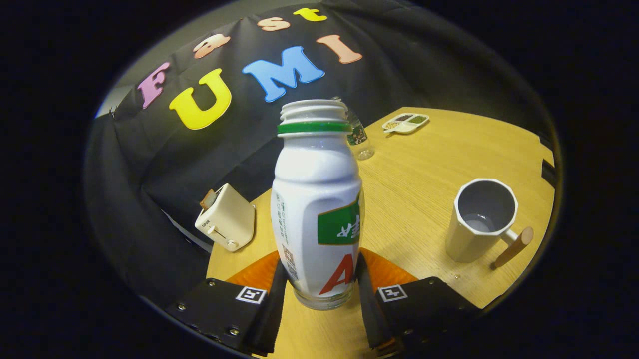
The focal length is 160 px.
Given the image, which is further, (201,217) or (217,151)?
(217,151)

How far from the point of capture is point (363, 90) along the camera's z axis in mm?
724

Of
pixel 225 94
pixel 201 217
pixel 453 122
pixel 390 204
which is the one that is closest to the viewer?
pixel 390 204

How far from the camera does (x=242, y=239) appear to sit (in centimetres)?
39.1

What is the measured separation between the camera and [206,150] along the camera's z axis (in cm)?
59.7

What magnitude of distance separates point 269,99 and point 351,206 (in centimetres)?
74.9

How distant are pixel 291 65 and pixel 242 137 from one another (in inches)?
19.10

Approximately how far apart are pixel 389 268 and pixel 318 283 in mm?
52

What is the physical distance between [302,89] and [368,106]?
0.37m

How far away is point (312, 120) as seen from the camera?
7.5cm

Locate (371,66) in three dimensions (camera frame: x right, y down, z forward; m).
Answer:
(0.278, -0.780, 0.669)

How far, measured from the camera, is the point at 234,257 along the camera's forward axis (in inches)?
14.38

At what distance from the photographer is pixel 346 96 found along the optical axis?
28.21 inches

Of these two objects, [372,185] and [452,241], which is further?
[372,185]

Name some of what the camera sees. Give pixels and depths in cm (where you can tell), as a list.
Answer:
- wooden table [424, 169]: 31.7 cm
- clear bottle [360, 139]
- toaster [225, 225]: 36.0 cm
- white cup [479, 221]
- orange coaster [257, 272]: 8.9 cm
- small tray [405, 122]: 54.7 cm

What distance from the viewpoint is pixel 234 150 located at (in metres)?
0.65

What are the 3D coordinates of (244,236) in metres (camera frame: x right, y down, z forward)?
(-0.227, 0.180, 0.396)

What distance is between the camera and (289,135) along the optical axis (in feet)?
0.25
